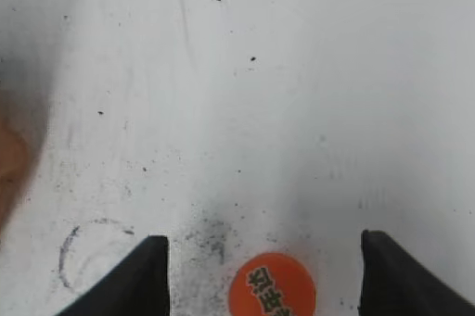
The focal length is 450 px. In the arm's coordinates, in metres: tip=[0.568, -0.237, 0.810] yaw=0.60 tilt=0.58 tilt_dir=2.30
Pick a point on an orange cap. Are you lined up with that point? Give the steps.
Orange cap: pixel (273, 288)
Where the gripper would land: (271, 266)
Offset right in the image ≈ 0.000 m
Offset up in the image ≈ -0.006 m
Image right, in the arm's axes = (cos(yaw), sin(yaw)) = (cos(0.60), sin(0.60)) = (0.825, 0.565)
Image up, in the arm's axes = (-sin(yaw), cos(yaw)) = (-0.565, 0.825)
Move = offset right · image right + offset up · image up = 0.000 · (0.825, 0.565) + (-0.006) · (-0.565, 0.825) = (0.003, -0.005) m
Goal = tip + move = (0.568, -0.237) + (0.003, -0.005) = (0.571, -0.242) m
Length of the move = √(0.003² + (-0.005)²) = 0.006 m
Lined up (within 0.02 m)? 0.006 < 0.02, so yes
